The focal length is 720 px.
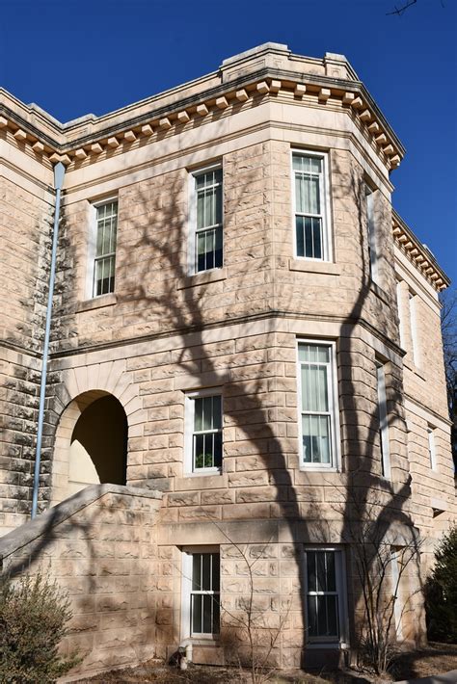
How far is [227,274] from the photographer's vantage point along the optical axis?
1354cm

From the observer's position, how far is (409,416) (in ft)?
64.8

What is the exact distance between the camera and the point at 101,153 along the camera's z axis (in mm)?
16031

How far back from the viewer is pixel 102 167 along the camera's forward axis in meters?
16.0

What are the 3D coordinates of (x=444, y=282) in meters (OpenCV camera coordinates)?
(7.69, -2.11, 25.42)

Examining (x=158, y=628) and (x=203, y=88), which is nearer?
(x=158, y=628)

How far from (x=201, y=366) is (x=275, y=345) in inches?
61.9

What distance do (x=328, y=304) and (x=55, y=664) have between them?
7.63 m

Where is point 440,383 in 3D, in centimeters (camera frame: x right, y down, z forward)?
(703, 139, 2377)

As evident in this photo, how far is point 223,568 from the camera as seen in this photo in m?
11.9

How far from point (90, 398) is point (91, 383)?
0.47 m

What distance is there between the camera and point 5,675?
300 inches

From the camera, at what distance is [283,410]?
12344 millimetres

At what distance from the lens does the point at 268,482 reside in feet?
39.4

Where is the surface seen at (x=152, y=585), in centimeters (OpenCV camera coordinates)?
(-133, 426, 1253)

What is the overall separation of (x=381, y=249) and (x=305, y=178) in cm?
262

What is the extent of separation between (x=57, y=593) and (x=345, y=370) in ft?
20.3

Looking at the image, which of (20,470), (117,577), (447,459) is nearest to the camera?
(117,577)

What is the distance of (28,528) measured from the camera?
10305 mm

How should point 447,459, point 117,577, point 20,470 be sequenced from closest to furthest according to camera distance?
point 117,577 → point 20,470 → point 447,459

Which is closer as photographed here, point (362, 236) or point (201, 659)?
point (201, 659)

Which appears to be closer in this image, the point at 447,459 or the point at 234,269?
the point at 234,269

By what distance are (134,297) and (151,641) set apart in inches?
256
